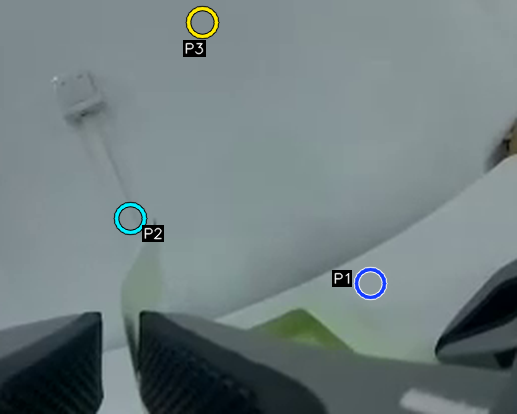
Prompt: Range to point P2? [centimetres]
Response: 54.1 centimeters

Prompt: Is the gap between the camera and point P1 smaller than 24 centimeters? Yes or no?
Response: no

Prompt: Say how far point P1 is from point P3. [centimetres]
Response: 57.5 centimeters

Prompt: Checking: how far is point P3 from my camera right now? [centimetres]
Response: 55.9 centimeters

